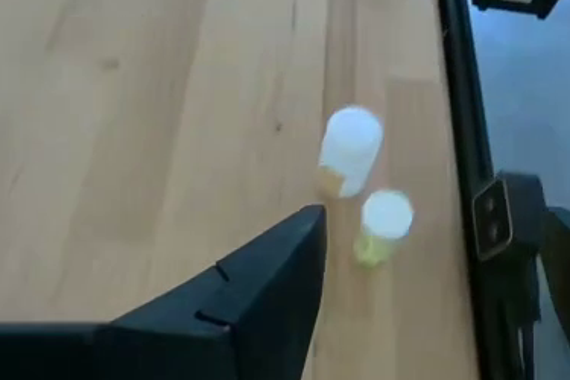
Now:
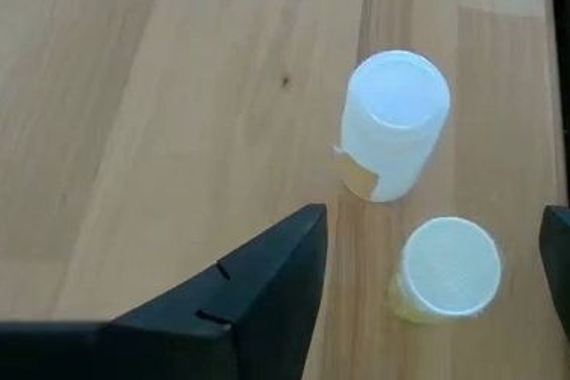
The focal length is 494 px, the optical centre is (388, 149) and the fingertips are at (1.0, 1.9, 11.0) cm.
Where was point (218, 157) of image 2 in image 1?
[240, 174]
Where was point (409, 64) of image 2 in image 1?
[358, 114]
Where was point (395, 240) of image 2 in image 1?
[355, 218]
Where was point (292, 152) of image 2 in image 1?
[287, 170]
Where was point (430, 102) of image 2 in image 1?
[372, 135]
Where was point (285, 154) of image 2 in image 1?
[282, 171]
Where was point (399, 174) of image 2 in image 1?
[356, 176]
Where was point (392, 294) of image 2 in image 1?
[355, 252]
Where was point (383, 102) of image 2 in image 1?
[345, 135]
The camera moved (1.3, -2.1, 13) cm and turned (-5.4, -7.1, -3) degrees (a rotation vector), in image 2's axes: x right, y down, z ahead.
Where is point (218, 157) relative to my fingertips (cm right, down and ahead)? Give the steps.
Match in image 1: (240, 174)
Lens distortion: small
With the camera's turn undone = (240, 174) rotated by (5.4, 7.1, 3) degrees = (305, 121)
Parallax in x = 305 - 218 = 87 px
Pixels from centre = 305 - 388 = -83 px
Depth = (focal length × move right - pixels from centre × move ahead) / parallax = (494 × 1.3 - (-83) × 13) / 87 = (642.2 - (-1079)) / 87 = 1721.2 / 87 = 19.8 cm
Right of the camera = (x - centre x) × depth / focal length = (218 - 388) × 19.8 / 494 = -6.8 cm
Down from the camera = (y - centre y) × depth / focal length = (157 - 149) × 19.8 / 494 = 0.3 cm
From the fingertips = (right, down, depth) - fingertips = (-6.8, 0.3, 19.8) - (1.0, 1.9, 11.0) = (-7.8, -1.6, 8.8) cm
If I closed now, would that point be between the fingertips? no
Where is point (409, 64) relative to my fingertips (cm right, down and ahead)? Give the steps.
Match in image 1: (358, 114)
Lens distortion: small, but the point shifts too little to triangulate reliably
Depth by eye ≈ 15.4 cm
Right of the camera = (x - centre x) × depth / focal length = (409 - 388) × 15.4 / 494 = 0.7 cm
Down from the camera = (y - centre y) × depth / focal length = (64 - 149) × 15.4 / 494 = -2.6 cm
From the fingertips = (right, down, depth) - fingertips = (0.7, -2.6, 15.4) - (1.0, 1.9, 11.0) = (-0.3, -4.5, 4.4) cm
If I closed now, would that point be between the fingertips? no
